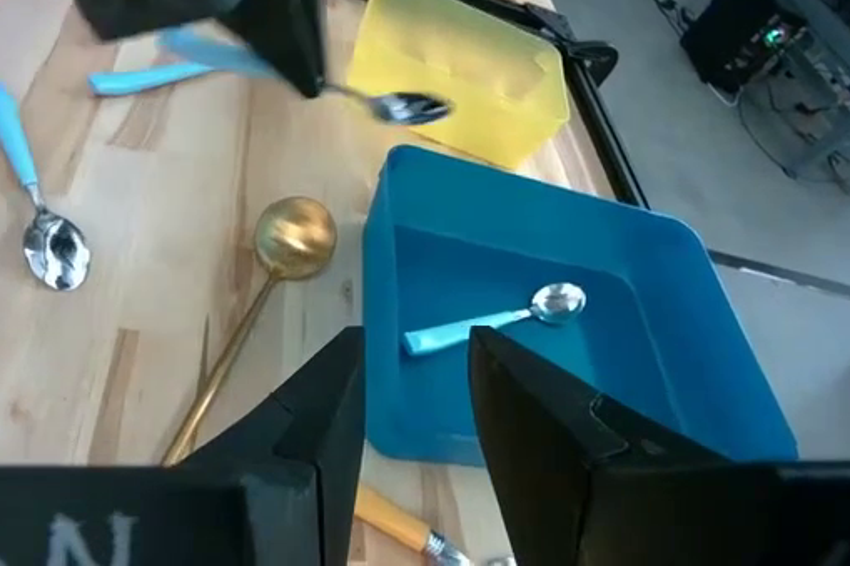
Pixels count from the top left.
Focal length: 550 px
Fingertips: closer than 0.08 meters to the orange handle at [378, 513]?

Nope

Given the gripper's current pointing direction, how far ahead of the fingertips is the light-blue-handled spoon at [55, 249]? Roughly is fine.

Looks like 0.18 meters.

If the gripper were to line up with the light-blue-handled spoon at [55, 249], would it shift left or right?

The light-blue-handled spoon at [55, 249]? left.

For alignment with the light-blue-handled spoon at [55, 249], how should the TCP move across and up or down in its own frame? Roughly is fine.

You'd move 0.18 meters to the left and 0.04 meters down.

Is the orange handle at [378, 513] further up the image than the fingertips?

Nope.

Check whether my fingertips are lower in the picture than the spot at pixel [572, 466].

Nope.

